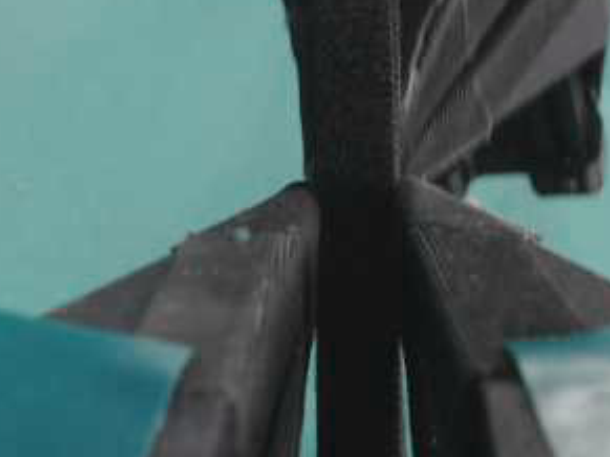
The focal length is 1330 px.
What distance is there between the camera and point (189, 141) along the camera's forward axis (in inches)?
20.25

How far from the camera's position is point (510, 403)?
80mm

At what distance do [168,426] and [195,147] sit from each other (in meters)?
0.44

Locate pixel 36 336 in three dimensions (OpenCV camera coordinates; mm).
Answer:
(-17, 7, 85)

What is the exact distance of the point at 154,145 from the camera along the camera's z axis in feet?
1.65

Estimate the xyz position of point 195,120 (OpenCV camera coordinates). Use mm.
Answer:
(-43, -42, 523)

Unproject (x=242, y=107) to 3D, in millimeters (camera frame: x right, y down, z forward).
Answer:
(-26, -49, 541)

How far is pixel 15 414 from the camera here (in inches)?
3.05

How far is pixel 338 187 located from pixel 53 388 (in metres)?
0.08

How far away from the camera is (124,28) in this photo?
538mm

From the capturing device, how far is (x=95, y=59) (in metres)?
0.52

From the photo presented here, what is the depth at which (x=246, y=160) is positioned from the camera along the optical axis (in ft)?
1.71

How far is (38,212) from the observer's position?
1.498 feet

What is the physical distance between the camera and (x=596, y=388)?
8.0 cm
